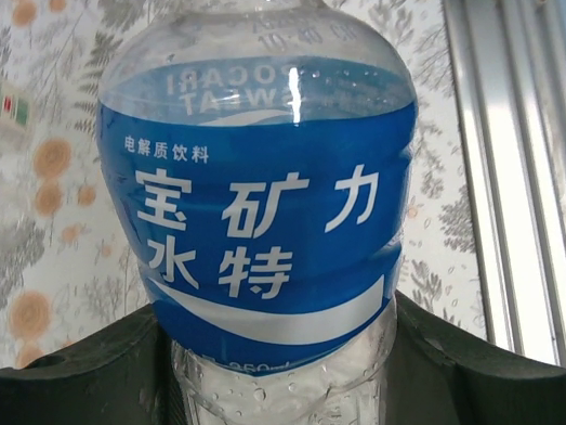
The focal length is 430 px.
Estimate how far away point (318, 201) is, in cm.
6.5
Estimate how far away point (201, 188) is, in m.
0.062
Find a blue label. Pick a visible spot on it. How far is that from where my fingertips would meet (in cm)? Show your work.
Where the fingertips would meet: at (287, 283), depth ≈ 14.9 cm
Blue label: at (262, 226), depth ≈ 6.4 cm
Ahead = object depth - fingertip depth = 6.4 - 14.9 = -8.5 cm
Right of the fingertips ≈ -0.4 cm
Down from the fingertips ≈ -1.9 cm
Straight-line distance = √(ahead² + right² + down²) = √((-8.5)² + (-0.4)² + (-1.9)²) = 8.7 cm
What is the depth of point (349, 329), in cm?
7.8
